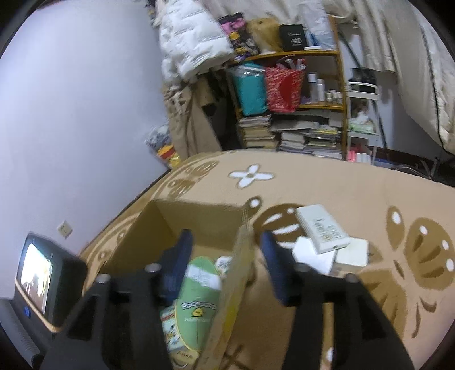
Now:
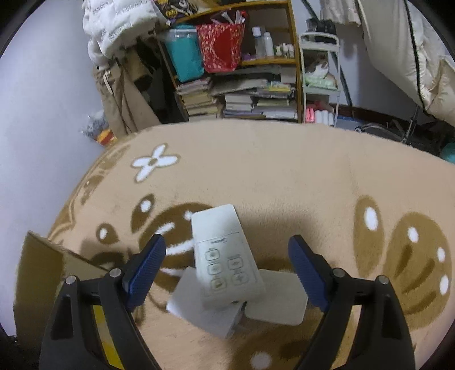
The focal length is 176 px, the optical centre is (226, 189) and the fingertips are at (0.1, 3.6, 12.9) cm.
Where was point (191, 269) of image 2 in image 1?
[303, 236]
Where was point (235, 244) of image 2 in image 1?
[330, 221]
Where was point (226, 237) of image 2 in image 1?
[324, 218]
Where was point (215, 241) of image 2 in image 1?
[318, 220]
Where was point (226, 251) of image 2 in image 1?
[325, 224]
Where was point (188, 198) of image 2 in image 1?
[289, 200]
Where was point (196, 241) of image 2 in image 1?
[304, 221]
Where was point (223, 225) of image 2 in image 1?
[319, 213]
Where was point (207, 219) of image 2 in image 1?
[308, 210]
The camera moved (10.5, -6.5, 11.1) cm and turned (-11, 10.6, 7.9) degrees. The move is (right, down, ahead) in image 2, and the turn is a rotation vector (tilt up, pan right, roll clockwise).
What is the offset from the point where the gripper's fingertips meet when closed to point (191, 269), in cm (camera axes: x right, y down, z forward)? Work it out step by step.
Match in image 1: (303, 236)
Lens distortion: too large to triangulate
Depth by eye ≈ 15.0 cm
Right of the camera ≈ -3.3 cm
Down from the camera ≈ 7.5 cm
Offset = (right, down, depth) - fingertips = (-3.3, 7.5, 15.0) - (0.1, 3.6, 12.9) = (-3.4, 3.9, 2.1) cm
Between the fingers? no
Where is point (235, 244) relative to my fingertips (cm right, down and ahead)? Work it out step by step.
Match in image 1: (330, 221)
Lens distortion: significant, but it mostly cancels in the depth
Corrected for the turn = (330, 221) rotated by (11, -10.6, -7.9) degrees = (290, 175)
Parallax in y = 175 - 244 = -69 px
Pixels from centre = 175 - 189 = -14 px
Depth = (focal length × move down - pixels from centre × move ahead) / parallax = (176 × (-6.5) - (-14) × 11.1) / (-69) = (-1144 - (-155.4)) / (-69) = -988.6 / (-69) = 14.3 cm
Right of the camera ≈ 0.8 cm
Down from the camera ≈ 4.7 cm
Offset = (right, down, depth) - fingertips = (0.8, 4.7, 14.3) - (0.1, 3.6, 12.9) = (0.7, 1.1, 1.4) cm
Between the fingers? maybe
